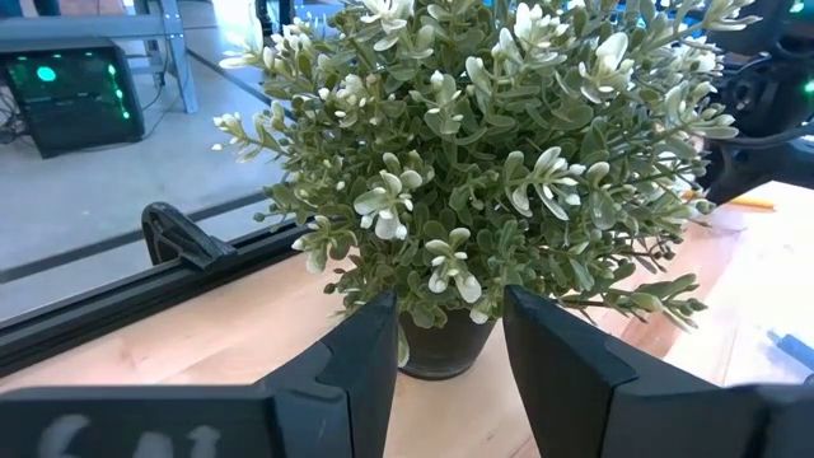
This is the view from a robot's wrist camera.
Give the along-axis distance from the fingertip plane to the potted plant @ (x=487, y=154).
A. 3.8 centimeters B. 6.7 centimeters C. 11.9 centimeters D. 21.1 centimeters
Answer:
A
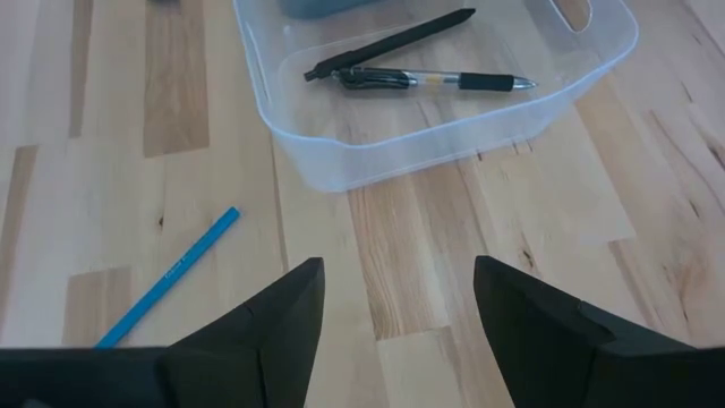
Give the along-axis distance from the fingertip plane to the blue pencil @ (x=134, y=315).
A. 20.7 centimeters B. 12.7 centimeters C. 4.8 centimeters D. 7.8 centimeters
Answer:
D
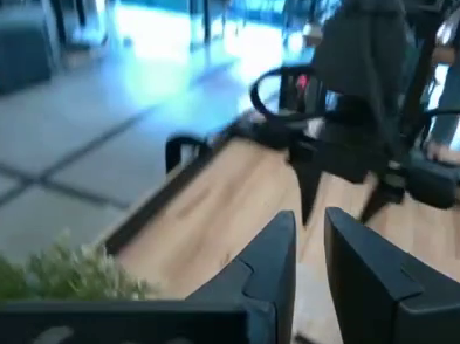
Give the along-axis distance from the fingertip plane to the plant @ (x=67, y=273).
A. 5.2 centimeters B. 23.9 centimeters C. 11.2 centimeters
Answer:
C
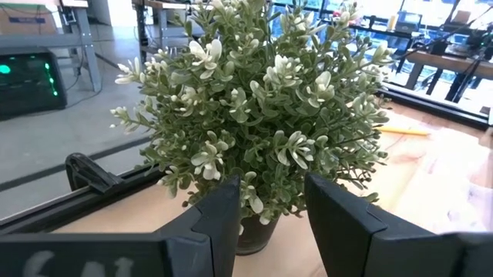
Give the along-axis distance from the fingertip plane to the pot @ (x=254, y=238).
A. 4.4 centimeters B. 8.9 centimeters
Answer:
B
